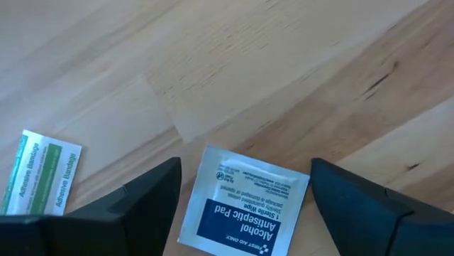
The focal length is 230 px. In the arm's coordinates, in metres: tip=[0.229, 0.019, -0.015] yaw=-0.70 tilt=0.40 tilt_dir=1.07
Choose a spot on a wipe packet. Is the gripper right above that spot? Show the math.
Wipe packet: pixel (241, 203)
Where the gripper would land: (249, 170)
Offset right in the picture ≈ -0.004 m
Offset up in the picture ≈ -0.012 m
Picture right, in the arm's axes = (cos(yaw), sin(yaw)) = (cos(-0.70), sin(-0.70)) = (0.765, -0.644)
Picture up, in the arm's axes = (-sin(yaw), cos(yaw)) = (0.644, 0.765)
Move = offset right · picture right + offset up · picture up = -0.004 · (0.765, -0.644) + (-0.012) · (0.644, 0.765) = (-0.011, -0.007) m
New position = tip + move = (0.229, 0.019) + (-0.011, -0.007) = (0.218, 0.012) m
Length of the move = √((-0.011)² + (-0.007)²) = 0.013 m
Lined up (within 0.02 m)? 0.013 < 0.02, so yes
